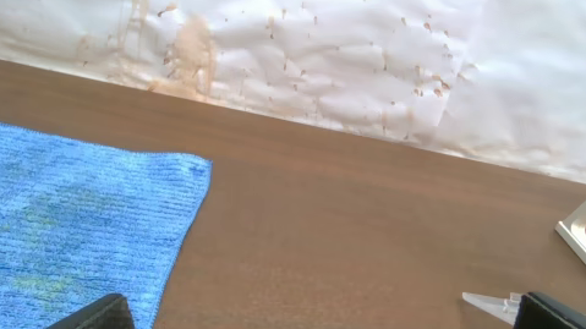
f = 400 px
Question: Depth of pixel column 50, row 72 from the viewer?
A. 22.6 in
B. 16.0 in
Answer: A. 22.6 in

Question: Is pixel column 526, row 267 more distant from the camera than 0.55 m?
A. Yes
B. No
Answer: B. No

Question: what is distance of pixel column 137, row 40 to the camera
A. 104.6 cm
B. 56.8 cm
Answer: B. 56.8 cm

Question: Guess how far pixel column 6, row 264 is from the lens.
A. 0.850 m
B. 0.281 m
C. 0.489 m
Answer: B. 0.281 m

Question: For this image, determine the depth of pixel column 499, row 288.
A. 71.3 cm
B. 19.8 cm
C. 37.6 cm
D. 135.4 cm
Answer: C. 37.6 cm

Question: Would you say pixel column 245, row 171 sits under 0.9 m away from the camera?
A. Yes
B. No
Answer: A. Yes

